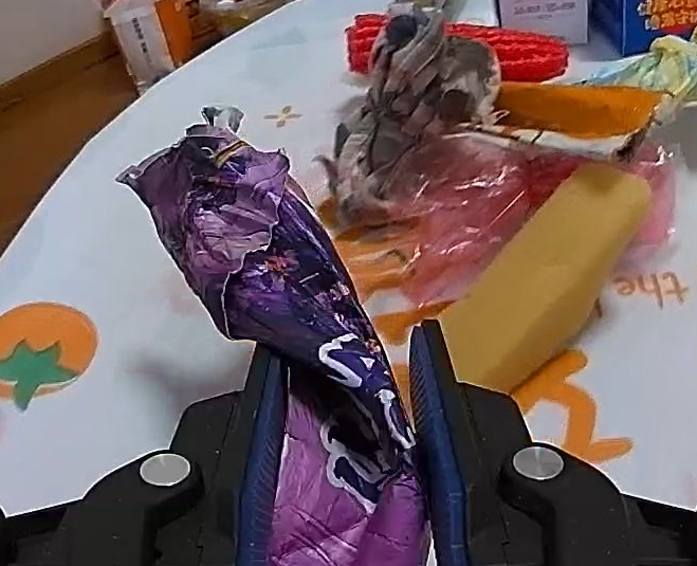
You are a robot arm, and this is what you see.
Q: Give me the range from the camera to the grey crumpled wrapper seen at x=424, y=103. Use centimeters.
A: Its depth is about 26.1 cm.
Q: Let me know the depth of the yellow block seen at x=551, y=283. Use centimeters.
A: Estimated at 19.7 cm.
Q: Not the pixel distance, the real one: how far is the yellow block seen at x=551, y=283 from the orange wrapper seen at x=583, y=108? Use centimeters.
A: It's about 6.7 cm.
